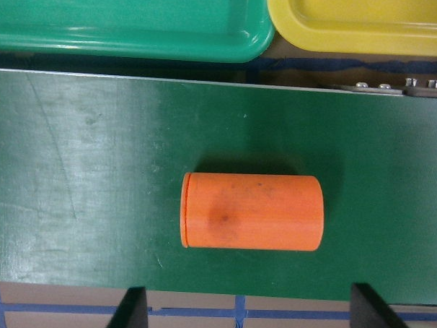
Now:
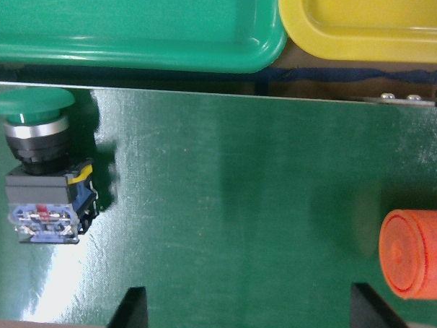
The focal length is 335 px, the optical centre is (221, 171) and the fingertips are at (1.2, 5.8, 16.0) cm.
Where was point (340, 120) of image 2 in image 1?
[320, 106]
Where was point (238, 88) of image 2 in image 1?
[232, 76]
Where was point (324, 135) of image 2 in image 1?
[308, 120]
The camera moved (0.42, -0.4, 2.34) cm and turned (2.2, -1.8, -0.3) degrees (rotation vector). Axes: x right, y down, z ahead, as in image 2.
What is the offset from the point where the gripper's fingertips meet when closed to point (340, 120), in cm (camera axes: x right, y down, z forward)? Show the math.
Match in image 1: (320, 106)
Lens distortion: small
With the camera's turn undone = (320, 106) rotated by (-2.2, 1.8, 0.3) degrees = (331, 119)
Shift in x = 331 - 340 = -9 px, too small to triangulate
Depth ~ 17.9 cm
Right of the camera = (x - centre x) * depth / focal length = (340 - 221) * 17.9 / 335 = 6.4 cm
Down from the camera = (y - centre y) * depth / focal length = (120 - 171) * 17.9 / 335 = -2.7 cm
Offset = (right, down, depth) - fingertips = (6.4, -2.7, 17.9) - (1.2, 5.8, 16.0) = (5.2, -8.5, 1.9) cm
Would the fingertips close on that exact spot? no
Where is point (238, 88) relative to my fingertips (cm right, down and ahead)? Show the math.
Match in image 1: (232, 76)
Lens distortion: small
With the camera's turn undone = (232, 76) rotated by (-2.2, 1.8, 0.3) degrees = (243, 90)
Shift in x = 243 - 238 = 5 px, too small to triangulate
Depth ~ 24.5 cm
Right of the camera = (x - centre x) * depth / focal length = (238 - 221) * 24.5 / 335 = 1.2 cm
Down from the camera = (y - centre y) * depth / focal length = (88 - 171) * 24.5 / 335 = -6.1 cm
Offset = (right, down, depth) - fingertips = (1.2, -6.1, 24.5) - (1.2, 5.8, 16.0) = (0.0, -11.9, 8.5) cm
Would the fingertips close on that exact spot? no
